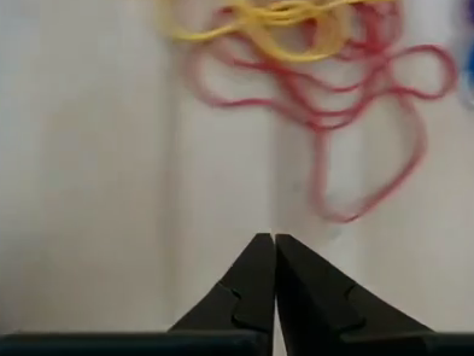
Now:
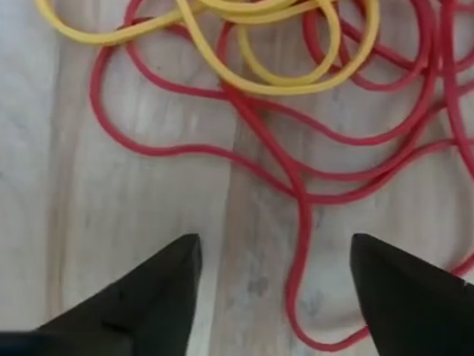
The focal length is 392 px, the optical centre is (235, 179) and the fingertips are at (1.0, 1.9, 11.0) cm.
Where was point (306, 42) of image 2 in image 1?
[305, 37]
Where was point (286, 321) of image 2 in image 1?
[318, 209]
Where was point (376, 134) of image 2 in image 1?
[350, 85]
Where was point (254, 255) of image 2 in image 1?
[293, 167]
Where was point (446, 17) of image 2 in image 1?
[374, 20]
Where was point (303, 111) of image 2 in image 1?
[309, 75]
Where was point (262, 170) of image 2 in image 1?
[290, 113]
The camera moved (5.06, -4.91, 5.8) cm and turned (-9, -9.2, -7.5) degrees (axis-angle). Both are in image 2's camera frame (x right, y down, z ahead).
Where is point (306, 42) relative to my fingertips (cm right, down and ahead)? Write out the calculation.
In image 1: (305, 37)
Lens distortion: small
With the camera's turn undone = (305, 37) rotated by (9, 9.2, 7.5) degrees = (405, -30)
Shift in x = 405 - 306 = 99 px
Pixels from centre = 405 - 235 = 170 px
Depth = (focal length * move right - pixels from centre * move ahead) / shift = (392 * 5.06 - 170 * 5.8) / 99 = (1983.52 - 986) / 99 = 997.52 / 99 = 10.1 cm
Right of the camera = (x - centre x) * depth / focal length = (306 - 235) * 10.1 / 392 = 1.8 cm
Down from the camera = (y - centre y) * depth / focal length = (42 - 179) * 10.1 / 392 = -3.5 cm
Offset = (right, down, depth) - fingertips = (1.8, -3.5, 10.1) - (1.0, 1.9, 11.0) = (0.8, -5.4, -0.9) cm
Between the fingers? no
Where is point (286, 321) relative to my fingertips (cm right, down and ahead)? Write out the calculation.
In image 1: (318, 209)
Lens distortion: small
With the camera's turn undone = (318, 209) rotated by (9, 9.2, 7.5) degrees = (386, 163)
Shift in y = 163 - 321 = -158 px
Pixels from centre = 163 - 179 = -16 px
Depth = (focal length * move down - pixels from centre * move ahead) / shift = (392 * (-4.91) - (-16) * 5.8) / (-158) = (-1924.72 - (-92.8)) / (-158) = -1831.92 / (-158) = 11.6 cm
Right of the camera = (x - centre x) * depth / focal length = (286 - 235) * 11.6 / 392 = 1.5 cm
Down from the camera = (y - centre y) * depth / focal length = (321 - 179) * 11.6 / 392 = 4.2 cm
Offset = (right, down, depth) - fingertips = (1.5, 4.2, 11.6) - (1.0, 1.9, 11.0) = (0.5, 2.3, 0.6) cm
Between the fingers? no
